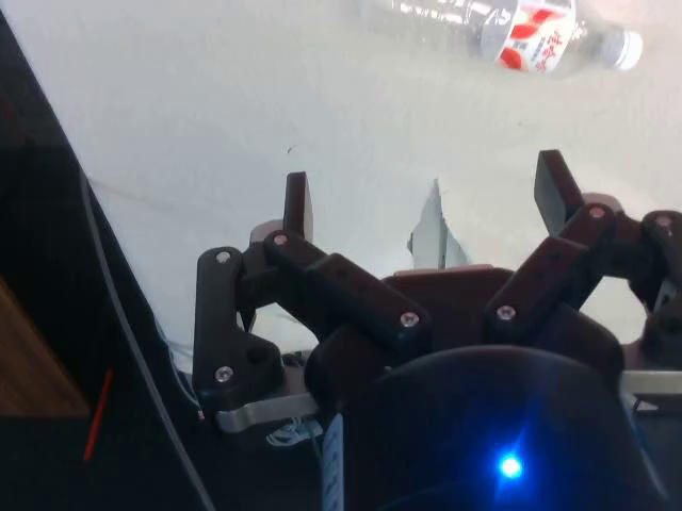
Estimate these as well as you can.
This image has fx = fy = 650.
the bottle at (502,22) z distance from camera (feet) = 1.8
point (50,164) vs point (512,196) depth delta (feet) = 3.0
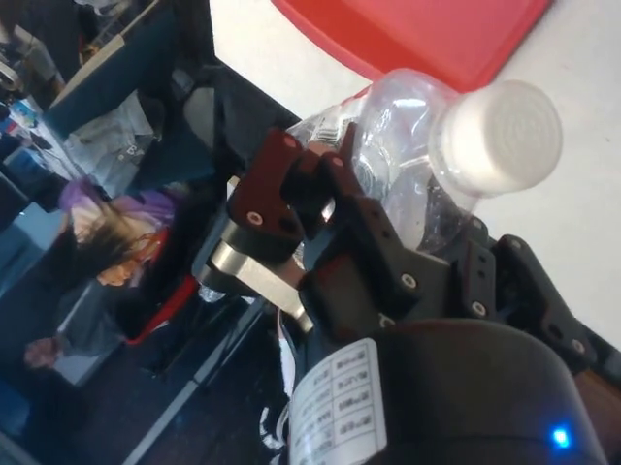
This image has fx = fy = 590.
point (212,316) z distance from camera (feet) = 14.7
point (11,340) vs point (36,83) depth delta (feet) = 7.1
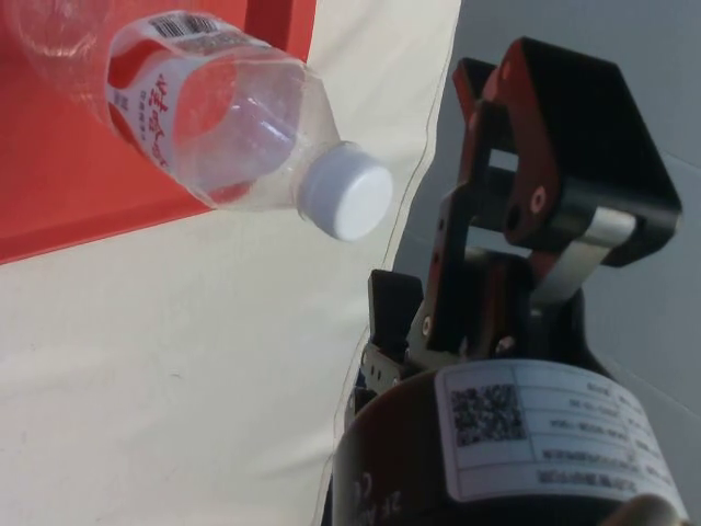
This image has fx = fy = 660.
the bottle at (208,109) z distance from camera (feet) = 0.8
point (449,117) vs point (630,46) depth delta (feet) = 0.8
